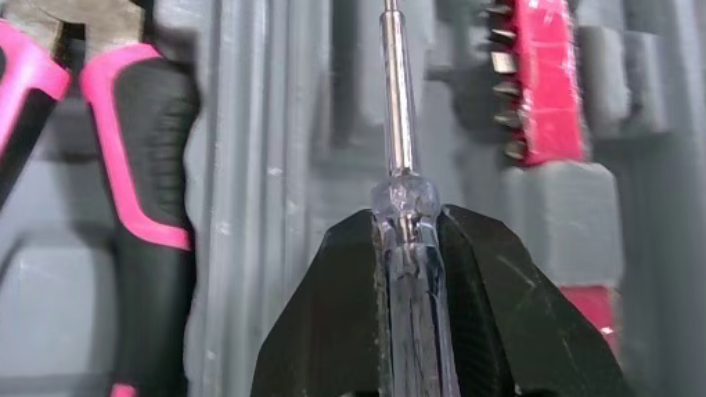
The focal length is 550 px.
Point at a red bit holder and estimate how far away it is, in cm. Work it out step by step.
Position in the image: (540, 74)
Edges: (497, 80), (576, 71)
Apparent size = sqrt((576 - 497)^2 + (80 - 71)^2) = 80 px
Physical size ≈ 2.0 cm
Depth = focal length * physical size / apparent size = 550 * 2.0 / 80 = 13.8 cm
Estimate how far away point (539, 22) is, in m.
0.139
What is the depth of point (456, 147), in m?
0.135
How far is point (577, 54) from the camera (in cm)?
14.4
